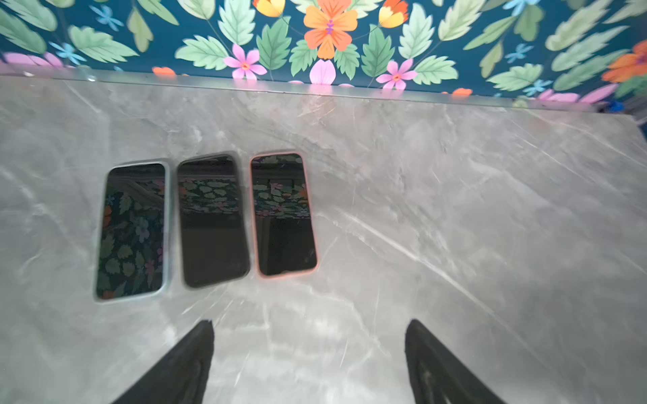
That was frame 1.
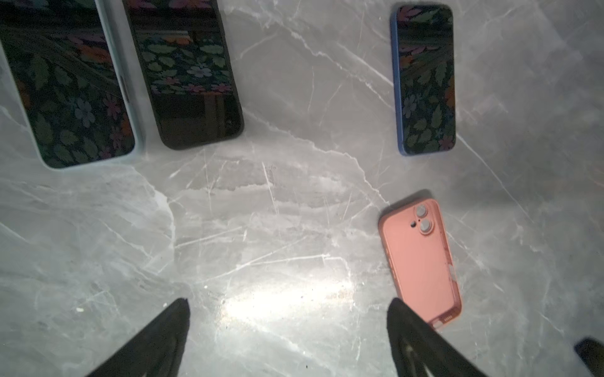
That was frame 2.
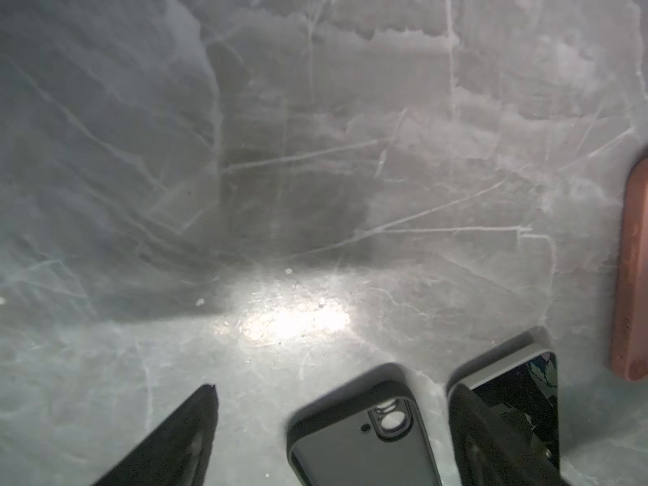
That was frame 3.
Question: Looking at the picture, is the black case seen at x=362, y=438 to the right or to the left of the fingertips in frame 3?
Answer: right

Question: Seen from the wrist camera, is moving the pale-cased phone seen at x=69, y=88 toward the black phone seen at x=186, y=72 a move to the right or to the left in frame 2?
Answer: right

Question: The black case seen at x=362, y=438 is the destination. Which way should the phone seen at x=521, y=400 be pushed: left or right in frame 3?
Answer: left

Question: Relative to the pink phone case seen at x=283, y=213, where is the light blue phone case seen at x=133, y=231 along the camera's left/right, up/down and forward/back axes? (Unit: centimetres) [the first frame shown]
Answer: left: 16.6 cm, then down: 1.8 cm, then back: 2.4 cm

